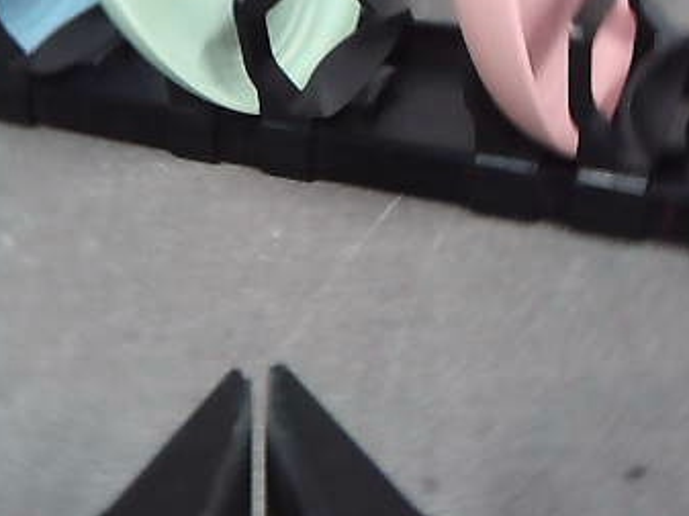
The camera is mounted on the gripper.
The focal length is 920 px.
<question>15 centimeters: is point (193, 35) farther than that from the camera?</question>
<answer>yes</answer>
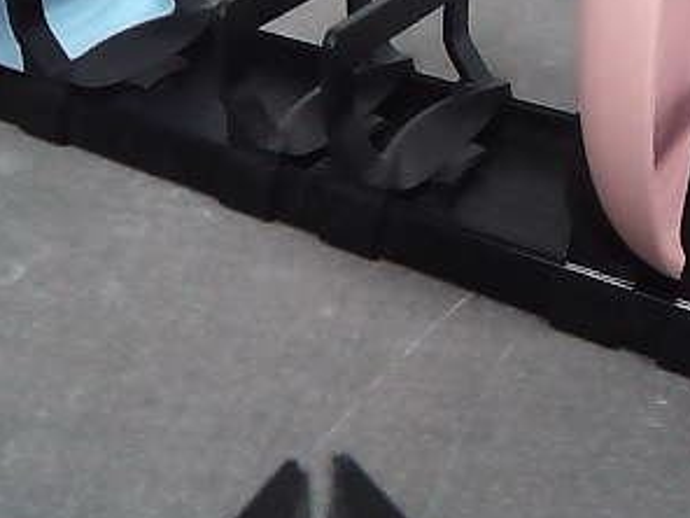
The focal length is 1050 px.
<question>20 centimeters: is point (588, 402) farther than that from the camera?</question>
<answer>yes</answer>
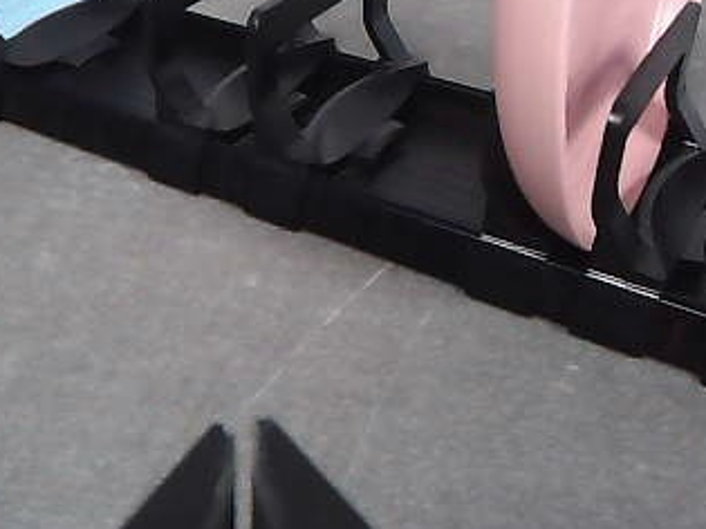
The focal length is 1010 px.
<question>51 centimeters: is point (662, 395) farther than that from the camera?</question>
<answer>no</answer>
